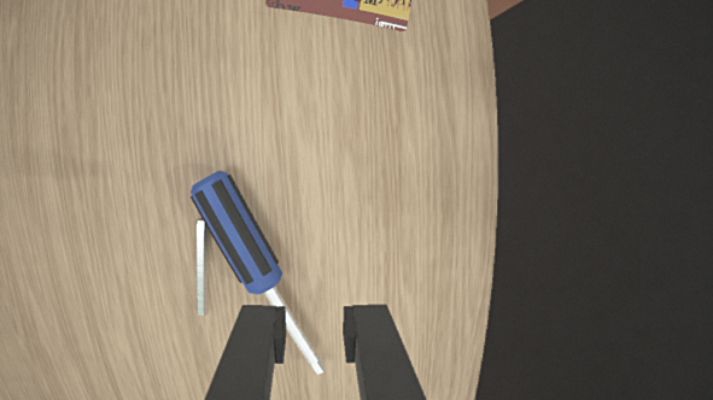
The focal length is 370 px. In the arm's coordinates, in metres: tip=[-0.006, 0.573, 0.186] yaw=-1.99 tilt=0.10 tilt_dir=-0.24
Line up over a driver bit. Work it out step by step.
Driver bit: pixel (202, 266)
Where the gripper would land: (317, 214)
Error right in the image: about -0.073 m
Error up in the image: about -0.033 m
Image right, in the arm's axes = (cos(yaw), sin(yaw)) = (cos(-1.99), sin(-1.99)) = (-0.407, -0.913)
Image up, in the arm's axes = (-sin(yaw), cos(yaw)) = (0.913, -0.407)
Move = error right * image right + error up * image up = -0.073 * (-0.407, -0.913) + (-0.033) * (0.913, -0.407) = (0.000, 0.080) m
New position = tip + move = (-0.006, 0.573) + (0.000, 0.080) = (-0.006, 0.653) m
Length of the move = sqrt(0.000^2 + 0.080^2) = 0.080 m
Lined up before the move (within 0.02 m)? 0.080 >= 0.02, so no
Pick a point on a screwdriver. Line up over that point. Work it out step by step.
Screwdriver: pixel (246, 248)
Where the gripper would land: (317, 214)
Error right in the image: about -0.040 m
Error up in the image: about -0.014 m
Image right, in the arm's axes = (cos(yaw), sin(yaw)) = (cos(-1.99), sin(-1.99)) = (-0.407, -0.913)
Image up, in the arm's axes = (-sin(yaw), cos(yaw)) = (0.913, -0.407)
Move = error right * image right + error up * image up = -0.040 * (-0.407, -0.913) + (-0.014) * (0.913, -0.407) = (0.003, 0.042) m
New position = tip + move = (-0.006, 0.573) + (0.003, 0.042) = (-0.003, 0.615) m
Length of the move = sqrt(0.003^2 + 0.042^2) = 0.042 m
Lined up before the move (within 0.02 m)? 0.042 >= 0.02, so no
